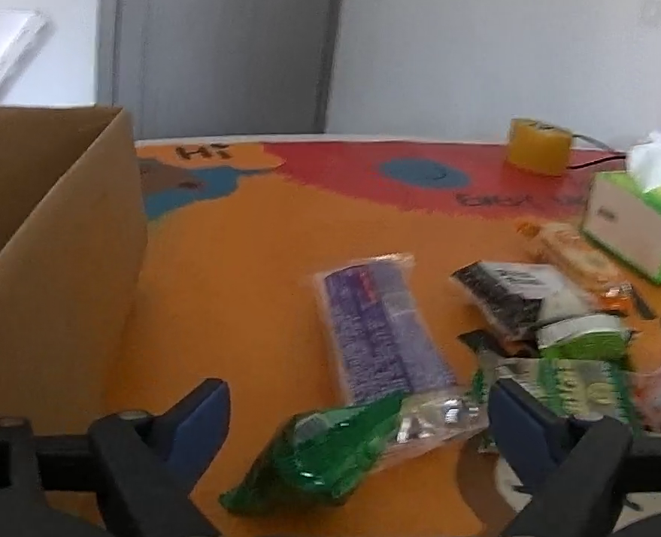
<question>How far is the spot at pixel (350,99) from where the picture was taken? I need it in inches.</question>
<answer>73.2 inches</answer>
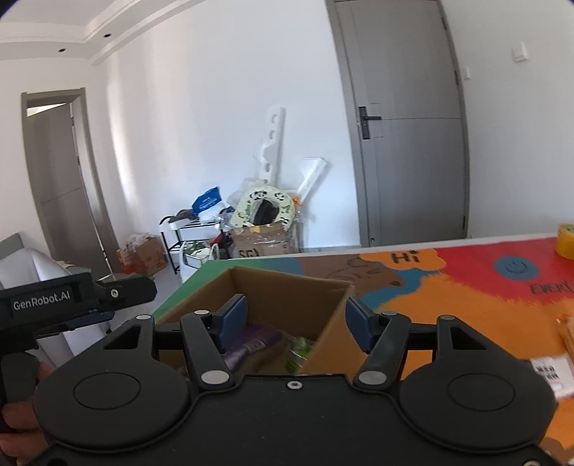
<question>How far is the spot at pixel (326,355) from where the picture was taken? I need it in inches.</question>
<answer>7.0 inches</answer>
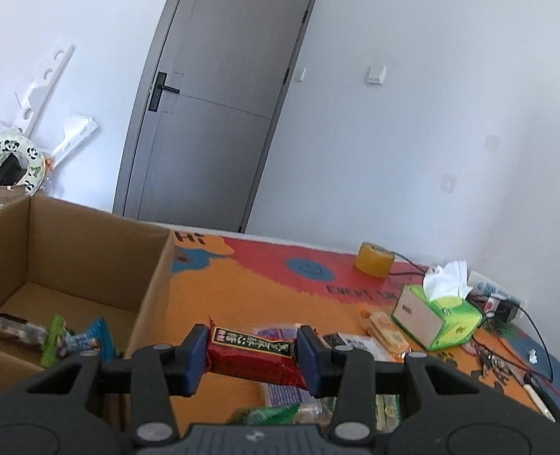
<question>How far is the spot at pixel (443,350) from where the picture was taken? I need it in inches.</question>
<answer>17.4 inches</answer>
